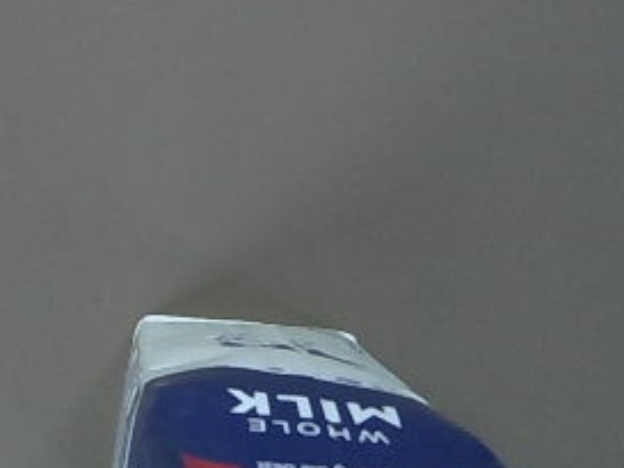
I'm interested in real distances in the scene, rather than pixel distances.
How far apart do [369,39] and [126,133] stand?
88 millimetres

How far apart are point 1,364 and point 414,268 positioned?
0.14 m

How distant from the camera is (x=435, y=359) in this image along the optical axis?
0.37m

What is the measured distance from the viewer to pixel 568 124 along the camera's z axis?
0.38 meters

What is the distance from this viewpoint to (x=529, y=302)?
379mm

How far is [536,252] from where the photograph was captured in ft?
1.24

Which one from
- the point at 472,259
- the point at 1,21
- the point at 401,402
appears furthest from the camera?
the point at 472,259

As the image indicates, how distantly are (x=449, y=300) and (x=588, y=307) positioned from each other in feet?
0.16

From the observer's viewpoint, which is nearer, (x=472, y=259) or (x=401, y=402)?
(x=401, y=402)

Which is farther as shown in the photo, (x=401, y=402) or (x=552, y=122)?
(x=552, y=122)

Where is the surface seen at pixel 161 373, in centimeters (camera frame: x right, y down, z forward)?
(-3.7, 3.5, 26.4)

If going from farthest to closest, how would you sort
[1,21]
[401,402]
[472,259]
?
1. [472,259]
2. [1,21]
3. [401,402]

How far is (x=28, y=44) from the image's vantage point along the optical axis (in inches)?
13.63

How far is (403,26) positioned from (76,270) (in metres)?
0.14

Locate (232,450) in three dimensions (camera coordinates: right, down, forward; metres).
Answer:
(-0.016, 0.043, 0.212)

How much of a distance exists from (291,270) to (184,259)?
0.120 ft

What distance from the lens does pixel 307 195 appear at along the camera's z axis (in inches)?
14.35

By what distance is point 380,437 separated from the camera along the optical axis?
22.7cm

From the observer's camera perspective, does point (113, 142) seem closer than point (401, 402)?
No

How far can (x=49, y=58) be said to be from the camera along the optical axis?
0.35m

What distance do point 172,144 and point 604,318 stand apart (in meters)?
0.16

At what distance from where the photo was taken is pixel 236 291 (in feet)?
1.19

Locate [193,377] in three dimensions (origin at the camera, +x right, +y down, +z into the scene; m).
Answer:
(-0.027, 0.033, 0.242)
